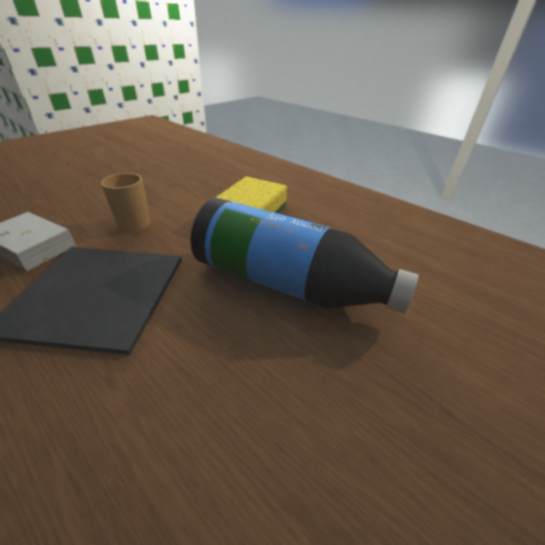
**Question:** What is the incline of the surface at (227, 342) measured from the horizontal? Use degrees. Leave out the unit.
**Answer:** 0

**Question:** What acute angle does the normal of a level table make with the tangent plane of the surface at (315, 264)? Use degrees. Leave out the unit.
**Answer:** 38

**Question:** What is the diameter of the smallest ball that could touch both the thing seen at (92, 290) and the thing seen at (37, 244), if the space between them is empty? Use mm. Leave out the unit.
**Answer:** 5

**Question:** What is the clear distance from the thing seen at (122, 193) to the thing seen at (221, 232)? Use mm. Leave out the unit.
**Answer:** 96

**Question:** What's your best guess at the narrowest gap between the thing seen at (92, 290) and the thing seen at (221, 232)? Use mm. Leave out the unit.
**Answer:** 22

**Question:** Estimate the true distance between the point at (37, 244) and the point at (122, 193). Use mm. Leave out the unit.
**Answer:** 86

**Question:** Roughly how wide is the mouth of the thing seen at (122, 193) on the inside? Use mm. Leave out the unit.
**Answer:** 35

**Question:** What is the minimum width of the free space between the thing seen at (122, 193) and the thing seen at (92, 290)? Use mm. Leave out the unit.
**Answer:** 41

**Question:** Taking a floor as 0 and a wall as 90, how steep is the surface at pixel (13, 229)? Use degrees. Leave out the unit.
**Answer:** 0

